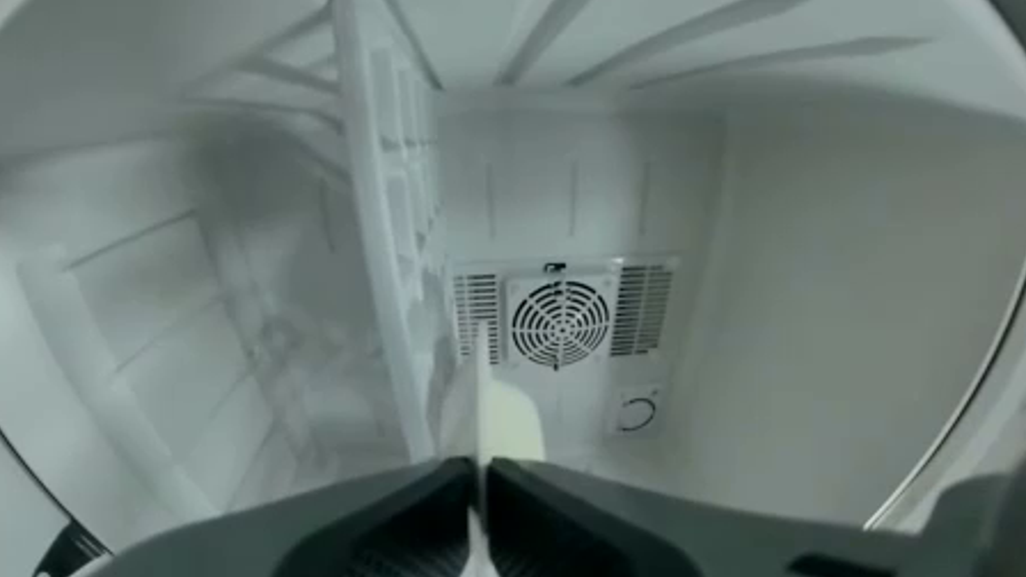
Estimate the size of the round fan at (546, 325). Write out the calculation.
Real size ≈ 8.2 cm
Endpoints: (511, 325), (608, 325)
Apparent size = 608 - 511 = 97 px
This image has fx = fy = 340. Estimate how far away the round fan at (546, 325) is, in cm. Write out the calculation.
Distance from the camera = focal length · real size / apparent size = 340 · 8.2 / 97 = 28.7 cm
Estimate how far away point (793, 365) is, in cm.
18.0
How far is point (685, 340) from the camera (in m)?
0.294
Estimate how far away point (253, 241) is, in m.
0.238
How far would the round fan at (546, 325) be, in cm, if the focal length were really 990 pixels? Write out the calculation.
Distance from the camera = focal length · real size / apparent size = 990 · 8.2 / 97 = 83.7 cm
